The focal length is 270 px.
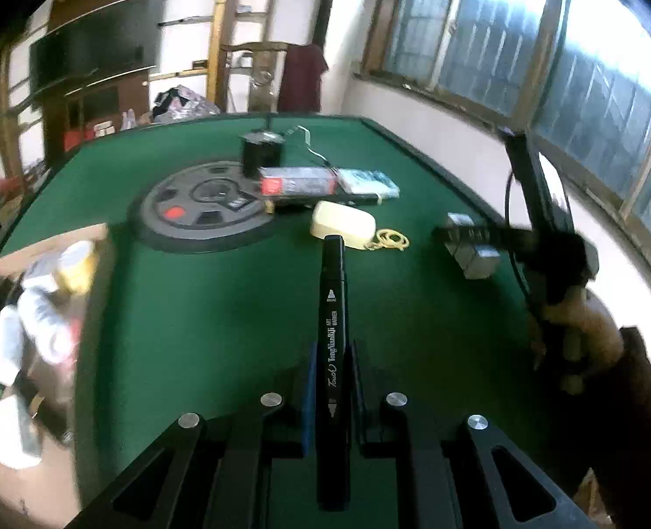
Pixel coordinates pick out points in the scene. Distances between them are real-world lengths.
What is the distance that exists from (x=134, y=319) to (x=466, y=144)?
136.9cm

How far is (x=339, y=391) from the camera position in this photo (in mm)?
92

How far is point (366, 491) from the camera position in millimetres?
117

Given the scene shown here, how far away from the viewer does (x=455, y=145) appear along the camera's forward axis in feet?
3.710

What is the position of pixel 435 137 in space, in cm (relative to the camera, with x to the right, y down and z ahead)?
(58.1, -68.3, 123.3)

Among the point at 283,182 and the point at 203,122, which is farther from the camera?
the point at 203,122

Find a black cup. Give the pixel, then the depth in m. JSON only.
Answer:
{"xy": [261, 153], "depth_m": 0.324}

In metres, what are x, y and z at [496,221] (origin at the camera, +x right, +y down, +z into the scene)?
(0.287, -0.077, 0.382)

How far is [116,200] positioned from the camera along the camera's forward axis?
0.930 ft

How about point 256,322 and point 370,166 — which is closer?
point 256,322

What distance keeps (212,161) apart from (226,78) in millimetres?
1801

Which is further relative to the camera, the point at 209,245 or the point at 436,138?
the point at 436,138

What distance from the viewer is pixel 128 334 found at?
0.536 ft

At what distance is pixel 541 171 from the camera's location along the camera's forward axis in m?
0.158

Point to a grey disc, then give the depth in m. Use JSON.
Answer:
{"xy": [202, 208], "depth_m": 0.286}

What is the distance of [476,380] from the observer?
182 millimetres

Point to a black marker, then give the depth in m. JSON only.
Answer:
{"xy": [332, 335], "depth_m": 0.110}

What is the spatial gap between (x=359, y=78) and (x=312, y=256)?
6.528 feet

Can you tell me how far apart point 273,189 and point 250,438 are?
291 mm

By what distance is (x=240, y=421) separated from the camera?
6.4 centimetres
